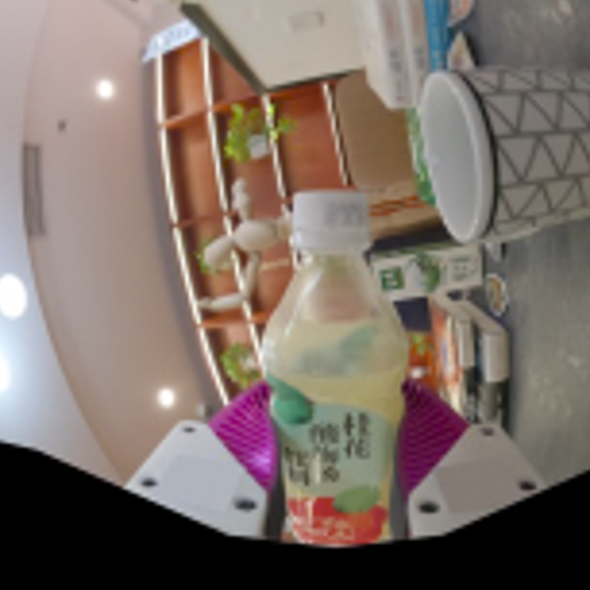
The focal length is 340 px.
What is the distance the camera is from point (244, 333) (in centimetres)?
270.5

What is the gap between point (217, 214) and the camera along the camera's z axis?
236.9cm

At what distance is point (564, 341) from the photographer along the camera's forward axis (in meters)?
0.19

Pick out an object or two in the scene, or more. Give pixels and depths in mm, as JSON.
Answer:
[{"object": "white cup", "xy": [537, 144], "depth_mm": 86}]

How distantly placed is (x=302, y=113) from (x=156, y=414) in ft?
7.76

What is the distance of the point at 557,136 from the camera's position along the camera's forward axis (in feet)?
0.27

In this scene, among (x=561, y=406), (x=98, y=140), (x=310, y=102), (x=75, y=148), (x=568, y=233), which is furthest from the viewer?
(x=310, y=102)

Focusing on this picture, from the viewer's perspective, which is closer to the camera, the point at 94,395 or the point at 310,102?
the point at 94,395

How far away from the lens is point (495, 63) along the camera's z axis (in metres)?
0.19

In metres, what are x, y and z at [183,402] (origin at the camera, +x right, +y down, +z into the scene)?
(-0.893, 0.873, 2.471)

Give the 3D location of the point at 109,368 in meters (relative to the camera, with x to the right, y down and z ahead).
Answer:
(-1.155, 0.494, 1.826)

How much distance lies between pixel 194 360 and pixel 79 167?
1.75 meters

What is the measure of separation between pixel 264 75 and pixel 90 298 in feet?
5.18

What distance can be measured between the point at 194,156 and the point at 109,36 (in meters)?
1.29

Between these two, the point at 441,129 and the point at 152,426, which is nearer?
the point at 441,129

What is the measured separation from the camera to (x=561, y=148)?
3.31 inches

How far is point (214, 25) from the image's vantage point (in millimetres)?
625

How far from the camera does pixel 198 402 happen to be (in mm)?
2664
